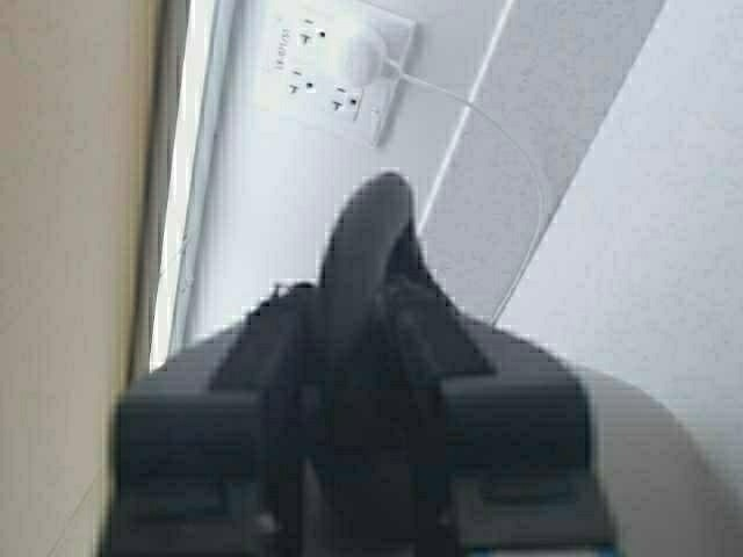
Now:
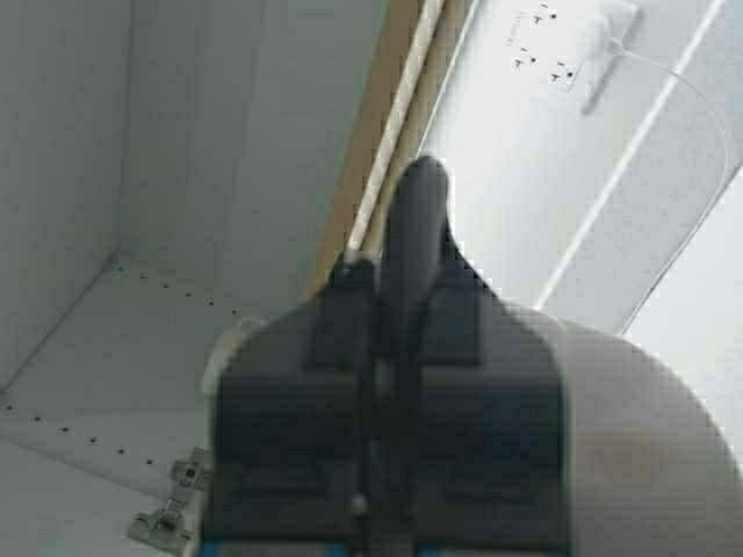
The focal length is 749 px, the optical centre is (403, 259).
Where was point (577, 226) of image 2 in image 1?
hidden
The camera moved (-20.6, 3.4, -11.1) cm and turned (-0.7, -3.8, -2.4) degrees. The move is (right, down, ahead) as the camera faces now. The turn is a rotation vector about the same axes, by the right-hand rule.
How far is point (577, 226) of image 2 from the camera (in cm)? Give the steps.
Same point in image 1: hidden, so can't triangulate
Depth ≈ 74.7 cm
